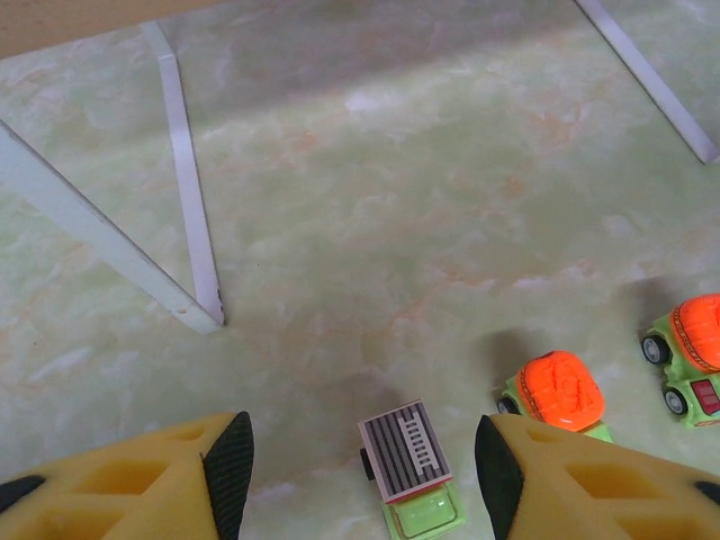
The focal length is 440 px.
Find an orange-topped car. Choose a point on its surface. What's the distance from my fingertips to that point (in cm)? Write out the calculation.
Where the fingertips would meet: at (365, 407), depth ≈ 9.5 cm
Orange-topped car: at (681, 342), depth ≈ 17.9 cm
Forward = object depth − fingertip depth = 17.9 − 9.5 = 8.4 cm
Right of the fingertips ≈ 13.0 cm
Down from the fingertips ≈ 0.0 cm
Straight-line distance = √(forward² + right² + down²) = √(8.4² + 13.0² + 0.0²) = 15.5 cm
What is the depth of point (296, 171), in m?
0.255
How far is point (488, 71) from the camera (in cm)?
27.8
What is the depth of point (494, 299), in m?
0.217
